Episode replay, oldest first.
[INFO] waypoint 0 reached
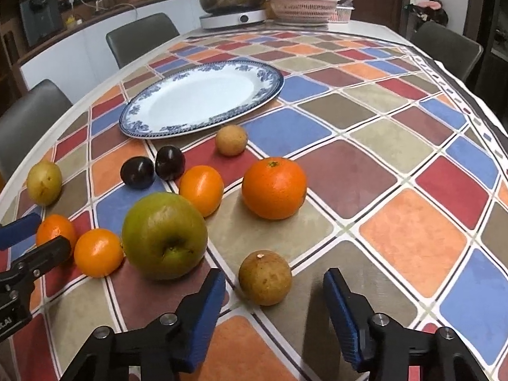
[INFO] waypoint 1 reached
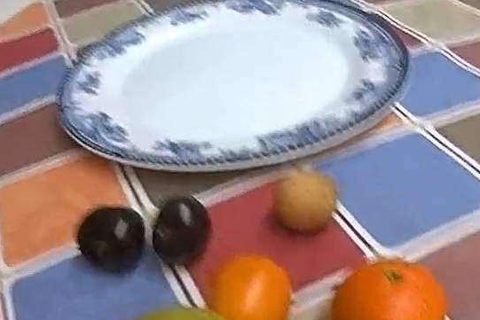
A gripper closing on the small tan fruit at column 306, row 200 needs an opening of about 3cm.
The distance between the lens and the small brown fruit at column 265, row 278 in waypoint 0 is 11cm.
